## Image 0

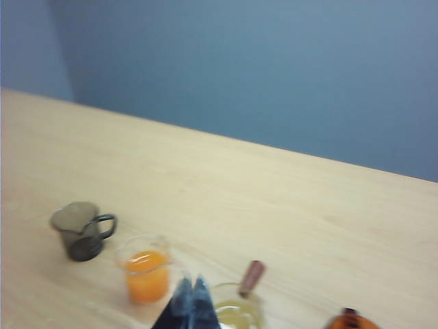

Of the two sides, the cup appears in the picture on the left.
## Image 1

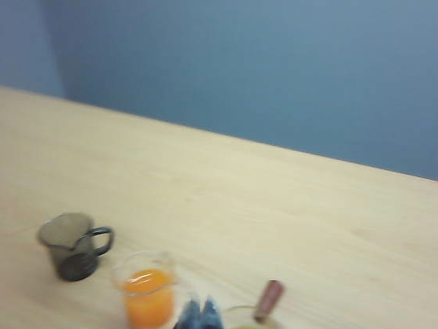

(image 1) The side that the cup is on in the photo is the left.
